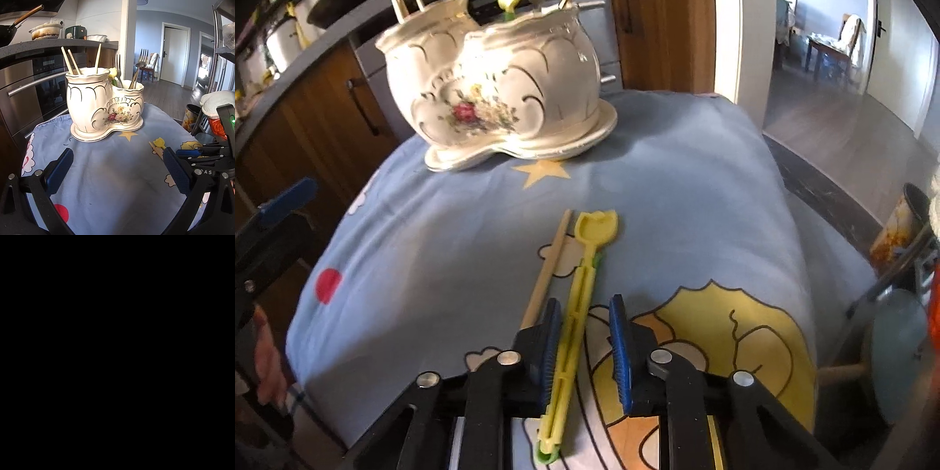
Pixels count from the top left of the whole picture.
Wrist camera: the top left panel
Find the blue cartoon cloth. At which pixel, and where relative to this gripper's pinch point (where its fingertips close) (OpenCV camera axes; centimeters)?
(118, 181), offset (0.3, 7.2, 3.8)

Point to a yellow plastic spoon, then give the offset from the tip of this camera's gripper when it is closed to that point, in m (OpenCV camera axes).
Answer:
(159,142), offset (0.101, 0.025, 0.119)

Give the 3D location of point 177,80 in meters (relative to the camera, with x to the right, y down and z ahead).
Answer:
(1.996, -1.245, 3.170)

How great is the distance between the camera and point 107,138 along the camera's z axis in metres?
0.259

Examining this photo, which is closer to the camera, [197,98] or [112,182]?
[112,182]

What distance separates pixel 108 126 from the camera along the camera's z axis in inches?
9.72

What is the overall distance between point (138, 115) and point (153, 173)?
13.0 cm

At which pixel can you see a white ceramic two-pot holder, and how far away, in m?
(104, 108), 0.200 m

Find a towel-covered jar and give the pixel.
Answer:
(227, 101)

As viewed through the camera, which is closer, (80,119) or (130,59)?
(80,119)

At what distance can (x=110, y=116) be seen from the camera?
22.5 centimetres

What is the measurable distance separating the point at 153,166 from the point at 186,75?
368.8 cm

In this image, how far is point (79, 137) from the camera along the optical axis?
0.747 feet

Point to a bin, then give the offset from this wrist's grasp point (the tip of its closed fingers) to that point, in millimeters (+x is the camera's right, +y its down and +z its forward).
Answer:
[190, 117], offset (734, -35, 822)

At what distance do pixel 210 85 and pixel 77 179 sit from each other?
0.872 m

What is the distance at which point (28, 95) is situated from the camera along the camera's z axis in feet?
1.225

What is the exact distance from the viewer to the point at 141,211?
0.395 ft

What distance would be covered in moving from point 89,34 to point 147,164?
1.331 m

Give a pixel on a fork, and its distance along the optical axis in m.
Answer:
(119, 73), 0.269 m

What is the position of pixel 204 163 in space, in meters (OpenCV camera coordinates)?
(0.136, 0.071, 0.123)

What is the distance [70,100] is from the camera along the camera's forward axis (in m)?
0.186

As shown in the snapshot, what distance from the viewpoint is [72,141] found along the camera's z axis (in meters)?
0.236

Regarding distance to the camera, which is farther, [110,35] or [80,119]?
[110,35]
